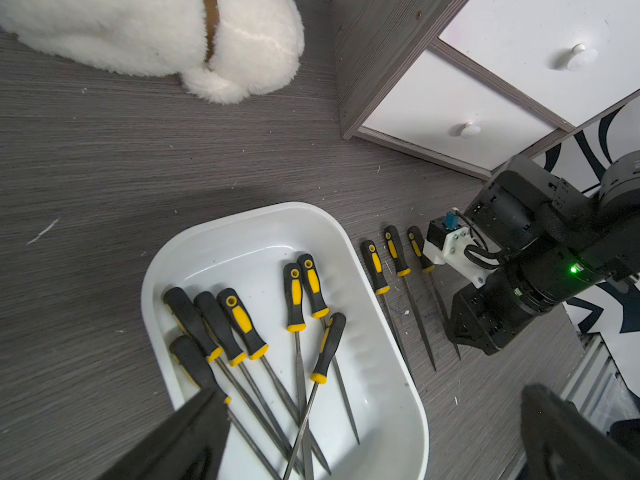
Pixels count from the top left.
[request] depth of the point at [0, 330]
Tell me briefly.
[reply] 9.2 inches or so.
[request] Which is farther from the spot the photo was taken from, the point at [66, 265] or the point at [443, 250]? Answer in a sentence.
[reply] The point at [443, 250] is the farther one.
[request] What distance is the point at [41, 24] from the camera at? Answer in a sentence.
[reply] It's 9.7 inches away.
